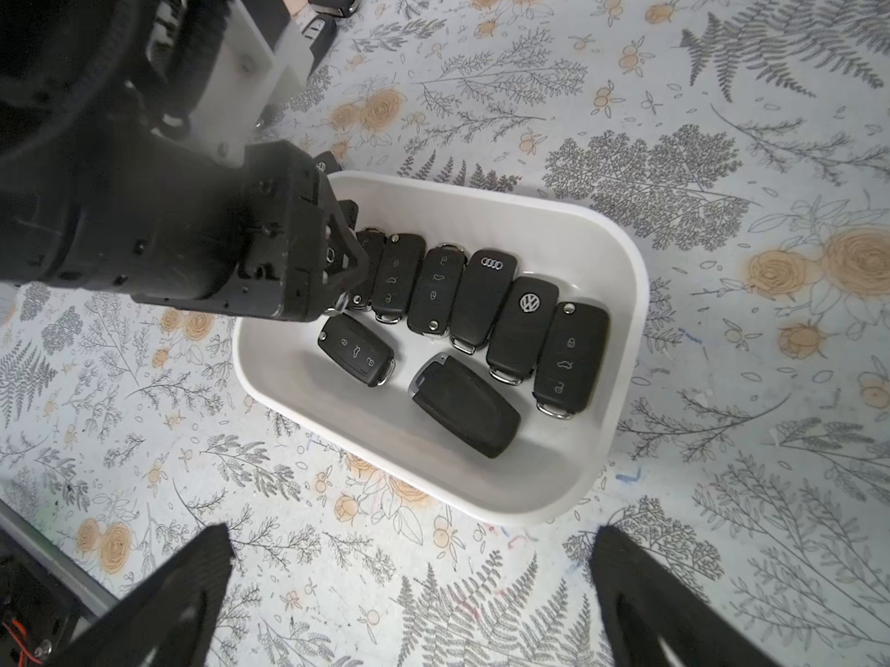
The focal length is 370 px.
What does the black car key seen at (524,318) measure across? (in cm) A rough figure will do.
3 cm

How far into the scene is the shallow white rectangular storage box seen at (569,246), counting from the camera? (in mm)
229 mm

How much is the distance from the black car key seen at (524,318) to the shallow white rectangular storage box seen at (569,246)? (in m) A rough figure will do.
0.05 m

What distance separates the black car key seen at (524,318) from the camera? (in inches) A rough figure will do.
10 in

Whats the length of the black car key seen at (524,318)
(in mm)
69 mm

